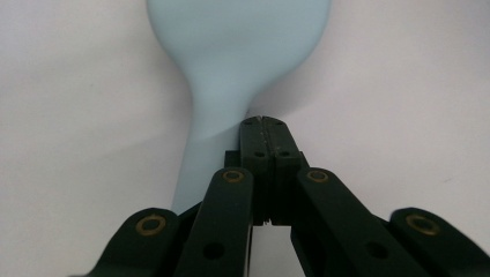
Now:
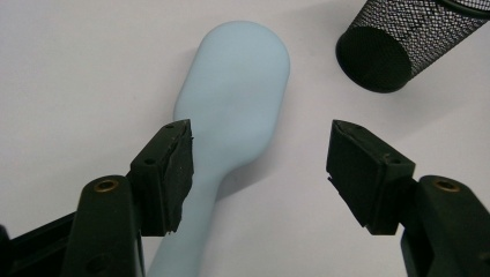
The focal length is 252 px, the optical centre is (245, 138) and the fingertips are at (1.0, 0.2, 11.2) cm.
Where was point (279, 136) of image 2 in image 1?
[326, 49]
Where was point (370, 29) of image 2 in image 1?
out of view
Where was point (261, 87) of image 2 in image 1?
out of view
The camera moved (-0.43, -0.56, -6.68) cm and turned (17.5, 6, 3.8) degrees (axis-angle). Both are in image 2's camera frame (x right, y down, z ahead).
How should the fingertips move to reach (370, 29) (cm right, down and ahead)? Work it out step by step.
In image 1: out of view, so can't triangulate
Estimated depth ≈ 21.3 cm
Right of the camera ≈ 10.7 cm
Down from the camera ≈ -9.4 cm
Offset = (right, down, depth) - fingertips = (10.7, -9.4, 21.3) - (1.0, 0.2, 11.2) = (9.7, -9.6, 10.1) cm
Is that point where the fingertips would close? no
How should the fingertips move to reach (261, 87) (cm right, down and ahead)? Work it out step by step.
In image 1: out of view, so can't triangulate
Estimated depth ≈ 18.2 cm
Right of the camera = (x - centre x) * depth / focal length = (261 - 245) * 18.2 / 252 = 1.2 cm
Down from the camera = (y - centre y) * depth / focal length = (87 - 138) * 18.2 / 252 = -3.7 cm
Offset = (right, down, depth) - fingertips = (1.2, -3.7, 18.2) - (1.0, 0.2, 11.2) = (0.2, -3.9, 7.0) cm
Is that point where the fingertips would close? no
